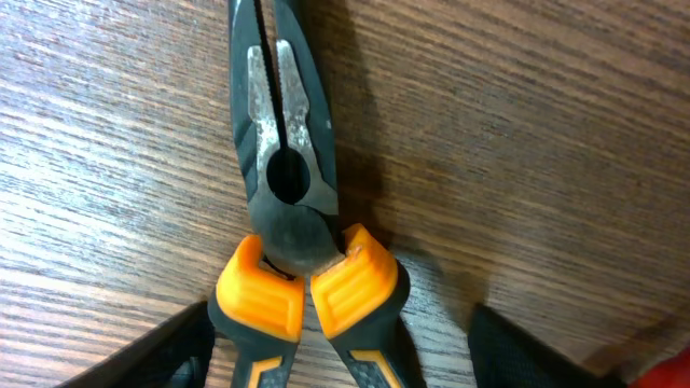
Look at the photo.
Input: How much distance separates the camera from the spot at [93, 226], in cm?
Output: approx. 8.4 cm
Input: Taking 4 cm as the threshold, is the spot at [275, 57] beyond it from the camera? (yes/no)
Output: yes
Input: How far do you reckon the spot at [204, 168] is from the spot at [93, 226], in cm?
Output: approx. 3.3 cm
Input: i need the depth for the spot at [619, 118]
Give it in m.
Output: approx. 0.075 m
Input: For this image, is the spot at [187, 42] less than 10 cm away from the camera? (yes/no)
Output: yes
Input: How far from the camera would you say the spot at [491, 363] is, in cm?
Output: approx. 8.1 cm
